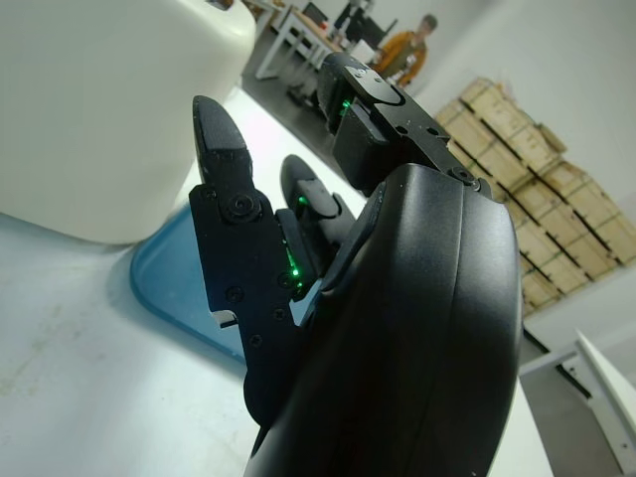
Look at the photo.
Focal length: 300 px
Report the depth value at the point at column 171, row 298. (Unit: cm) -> About 22.1cm.
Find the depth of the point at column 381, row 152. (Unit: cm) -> About 9.0cm from the camera.
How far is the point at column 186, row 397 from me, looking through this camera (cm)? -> 18.6cm, roughly.
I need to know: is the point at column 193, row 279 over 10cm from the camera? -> Yes.
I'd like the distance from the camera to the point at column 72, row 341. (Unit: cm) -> About 16.3cm.
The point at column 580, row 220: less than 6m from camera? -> Yes.
